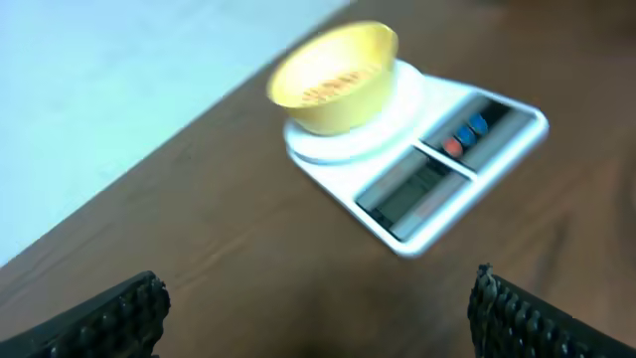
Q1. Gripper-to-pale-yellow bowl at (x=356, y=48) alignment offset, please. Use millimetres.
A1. Right 35 millimeters and up 49 millimeters

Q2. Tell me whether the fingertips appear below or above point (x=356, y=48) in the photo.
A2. Below

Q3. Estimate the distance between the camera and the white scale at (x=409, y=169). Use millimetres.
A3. 248 millimeters

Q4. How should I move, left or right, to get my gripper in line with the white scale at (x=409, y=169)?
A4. Right

